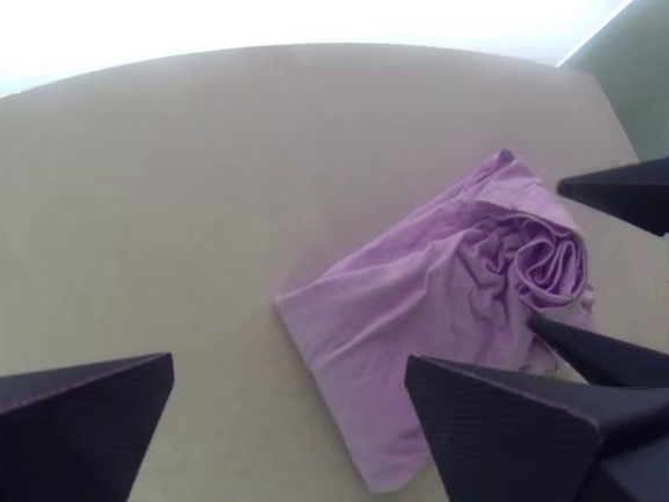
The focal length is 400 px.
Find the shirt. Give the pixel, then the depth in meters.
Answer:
[385,326], 0.264 meters

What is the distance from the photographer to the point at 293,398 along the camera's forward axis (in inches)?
9.62

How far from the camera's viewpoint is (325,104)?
1.064ft

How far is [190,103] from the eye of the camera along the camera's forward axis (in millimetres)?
283

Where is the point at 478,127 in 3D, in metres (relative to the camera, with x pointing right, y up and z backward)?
(0.153, 0.129, -0.385)

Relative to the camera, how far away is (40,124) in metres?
0.235

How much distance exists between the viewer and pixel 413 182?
33.0 cm

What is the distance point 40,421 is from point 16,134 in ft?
0.964

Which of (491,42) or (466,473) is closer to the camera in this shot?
(466,473)

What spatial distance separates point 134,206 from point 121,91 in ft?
0.347

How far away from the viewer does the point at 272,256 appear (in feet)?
0.882

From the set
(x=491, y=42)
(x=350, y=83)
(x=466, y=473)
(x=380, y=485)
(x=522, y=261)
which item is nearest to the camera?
(x=466, y=473)

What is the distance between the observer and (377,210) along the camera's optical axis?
0.308 m

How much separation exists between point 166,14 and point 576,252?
57.1 centimetres

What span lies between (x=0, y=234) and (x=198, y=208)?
149mm

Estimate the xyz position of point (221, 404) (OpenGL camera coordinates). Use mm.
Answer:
(-69, -96, -228)

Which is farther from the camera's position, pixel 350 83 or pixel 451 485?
pixel 350 83

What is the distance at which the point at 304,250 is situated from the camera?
0.912 feet
